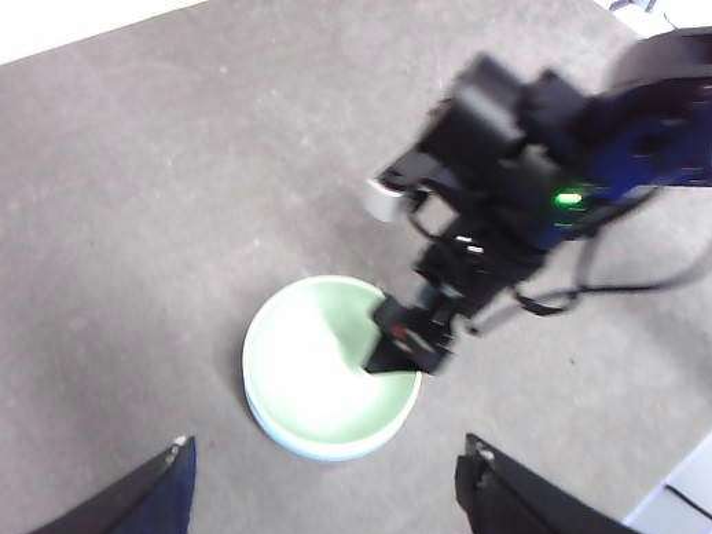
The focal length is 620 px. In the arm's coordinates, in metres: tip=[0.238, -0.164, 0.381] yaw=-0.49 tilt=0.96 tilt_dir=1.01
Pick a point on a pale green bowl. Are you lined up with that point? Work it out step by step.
Pale green bowl: at (326, 409)
Spot straight below the gripper: below the picture
Gap right in the picture ≈ 0.031 m
Gap up in the picture ≈ 0.191 m
Picture right, in the arm's axes = (cos(yaw), sin(yaw)) = (cos(-0.49), sin(-0.49)) = (0.882, -0.471)
Picture up, in the arm's axes = (-sin(yaw), cos(yaw)) = (0.471, 0.882)
Move = gap right × picture right + gap up × picture up = 0.031 × (0.882, -0.471) + 0.191 × (0.471, 0.882) = (0.117, 0.154) m
Target = tip + move = (0.238, -0.164) + (0.117, 0.154) = (0.355, -0.010) m
Distance to move = √(0.117² + 0.154²) = 0.193 m
Lined up (within 0.02 m)? 0.193 ≥ 0.02, so no
